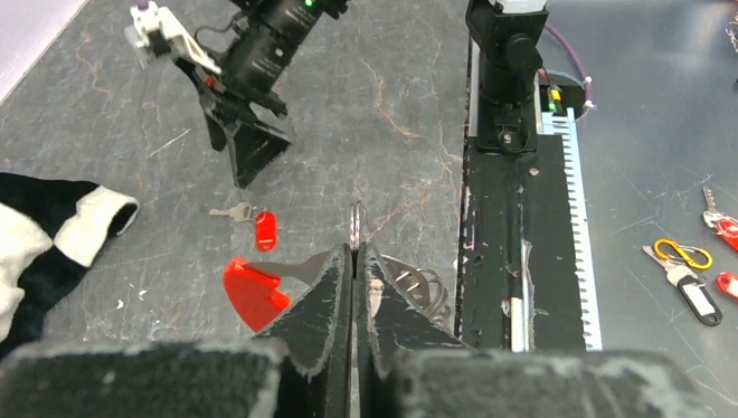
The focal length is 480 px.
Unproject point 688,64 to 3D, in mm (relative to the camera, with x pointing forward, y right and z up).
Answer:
(635, 422, 192)

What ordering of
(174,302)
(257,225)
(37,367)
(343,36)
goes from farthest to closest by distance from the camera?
(343,36) → (257,225) → (174,302) → (37,367)

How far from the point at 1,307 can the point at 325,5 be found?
1.333ft

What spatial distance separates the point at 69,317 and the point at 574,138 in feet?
1.978

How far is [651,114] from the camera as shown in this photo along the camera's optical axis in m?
0.592

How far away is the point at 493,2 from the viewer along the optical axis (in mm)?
496

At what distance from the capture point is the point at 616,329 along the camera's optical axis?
1.472 ft

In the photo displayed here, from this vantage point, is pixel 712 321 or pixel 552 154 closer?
pixel 712 321

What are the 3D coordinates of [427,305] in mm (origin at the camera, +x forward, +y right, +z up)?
(479, 57, -95)

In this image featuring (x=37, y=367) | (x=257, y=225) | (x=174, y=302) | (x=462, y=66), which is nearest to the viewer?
(x=37, y=367)

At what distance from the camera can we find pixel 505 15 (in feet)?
1.606

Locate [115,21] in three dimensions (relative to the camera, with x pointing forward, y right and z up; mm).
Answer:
(826, -446, 329)

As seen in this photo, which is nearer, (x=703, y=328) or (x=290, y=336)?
(x=290, y=336)

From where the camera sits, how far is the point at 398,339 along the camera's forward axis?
0.080 meters

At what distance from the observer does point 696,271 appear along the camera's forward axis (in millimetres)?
471

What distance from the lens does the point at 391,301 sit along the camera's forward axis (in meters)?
0.099

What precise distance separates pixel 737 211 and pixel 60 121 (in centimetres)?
86.2

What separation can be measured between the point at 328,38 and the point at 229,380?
76.4 centimetres

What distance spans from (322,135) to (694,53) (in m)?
0.513

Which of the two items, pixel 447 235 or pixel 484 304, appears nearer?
pixel 484 304

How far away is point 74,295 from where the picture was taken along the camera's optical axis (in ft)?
1.711

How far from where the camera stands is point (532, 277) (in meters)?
0.483

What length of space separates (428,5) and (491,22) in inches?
11.81
